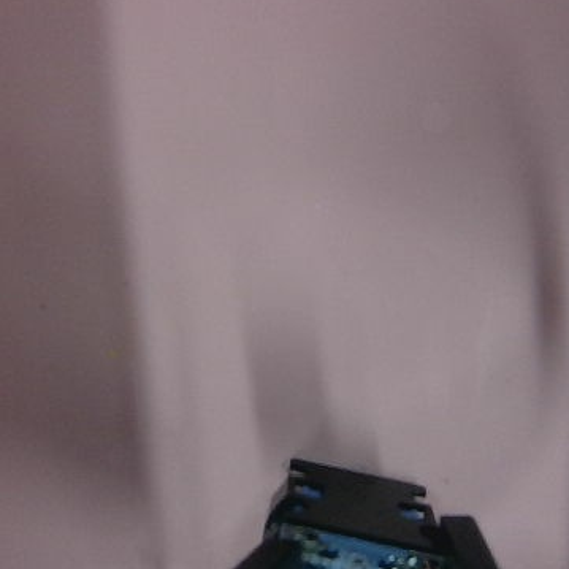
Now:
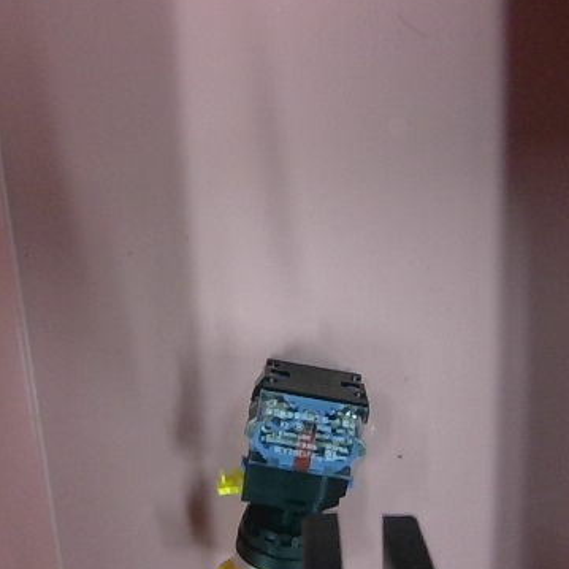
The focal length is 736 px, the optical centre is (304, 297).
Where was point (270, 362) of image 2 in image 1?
[294, 464]
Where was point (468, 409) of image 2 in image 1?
[566, 529]
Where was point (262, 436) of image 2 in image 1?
out of view
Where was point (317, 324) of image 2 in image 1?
[358, 412]
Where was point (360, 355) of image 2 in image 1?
[418, 455]
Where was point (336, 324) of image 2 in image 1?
[385, 412]
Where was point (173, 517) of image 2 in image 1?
out of view
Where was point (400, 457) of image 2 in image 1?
out of view
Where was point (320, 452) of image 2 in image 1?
out of view
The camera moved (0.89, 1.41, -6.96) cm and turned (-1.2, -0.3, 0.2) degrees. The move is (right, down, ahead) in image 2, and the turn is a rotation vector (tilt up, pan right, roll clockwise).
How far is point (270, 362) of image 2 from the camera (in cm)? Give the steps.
Match in image 1: (294, 464)
Lens distortion: small
Without the rotation = (294, 464) rotated by (1.2, 0.3, -0.2) degrees = (298, 448)
Shift in y = 448 - 362 = 86 px
Pixels from centre = 448 - 297 = 151 px
Depth = (focal length * move down - pixels from centre * move ahead) / shift = (736 * 1.41 - 151 * (-6.96)) / 86 = (1037.76 - (-1050.96)) / 86 = 2088.72 / 86 = 24.3 cm
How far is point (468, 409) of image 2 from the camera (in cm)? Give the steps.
Match in image 1: (566, 529)
Lens distortion: small
Without the rotation = (566, 529) rotated by (1.2, 0.3, -0.2) degrees = (569, 512)
Shift in y = 512 - 409 = 103 px
Pixels from centre = 512 - 297 = 215 px
Depth = (focal length * move down - pixels from centre * move ahead) / shift = (736 * 1.41 - 215 * (-6.96)) / 103 = (1037.76 - (-1496.4)) / 103 = 2534.16 / 103 = 24.6 cm
